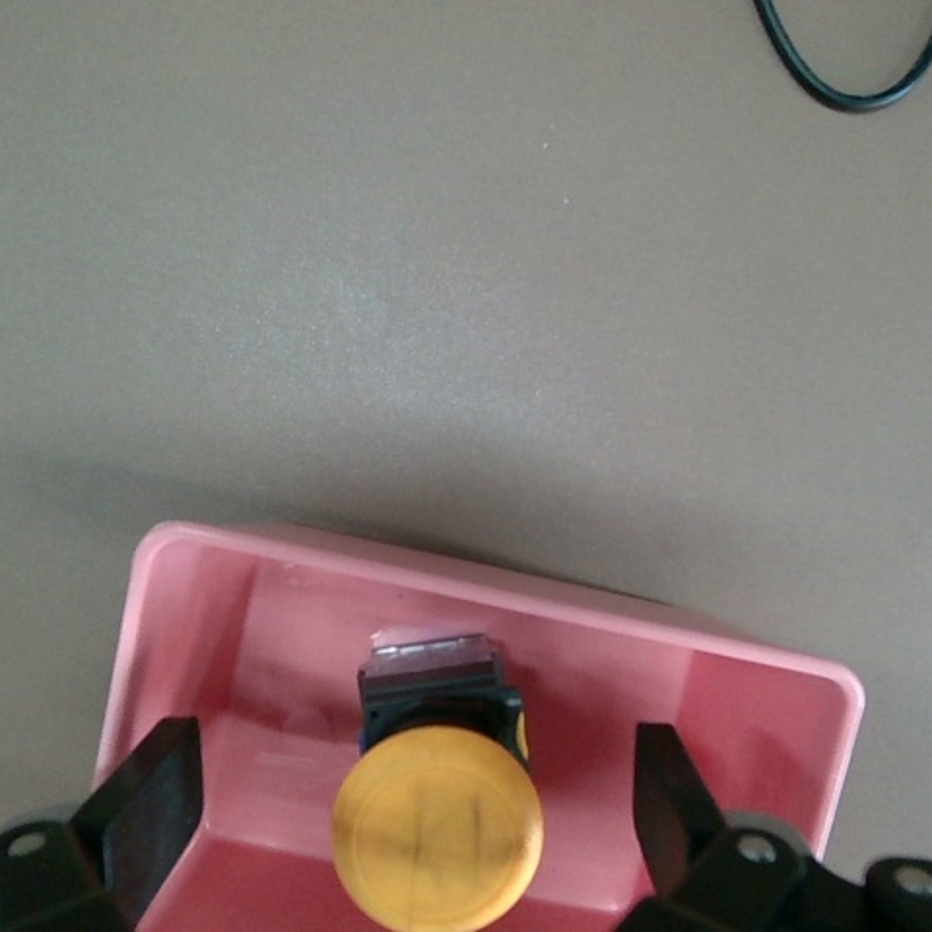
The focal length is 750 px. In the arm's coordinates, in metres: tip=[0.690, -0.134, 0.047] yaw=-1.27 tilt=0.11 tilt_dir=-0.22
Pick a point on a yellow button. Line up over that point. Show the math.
Yellow button: at (437, 816)
Going straight down, the gripper lands at: (425, 742)
Error right in the picture ≈ 0.003 m
Error up in the picture ≈ -0.001 m
Picture right, in the arm's axes = (cos(yaw), sin(yaw)) = (cos(-1.27), sin(-1.27)) = (0.296, -0.955)
Picture up, in the arm's axes = (-sin(yaw), cos(yaw)) = (0.955, 0.296)
Move = error right × picture right + error up × picture up = 0.003 × (0.296, -0.955) + (-0.001) × (0.955, 0.296) = (0.000, -0.003) m
New position = tip + move = (0.690, -0.134) + (0.000, -0.003) = (0.690, -0.137) m
Distance to move = √(0.000² + (-0.003)²) = 0.003 m
Lined up already (within 0.02 m)? 0.003 < 0.02, so yes
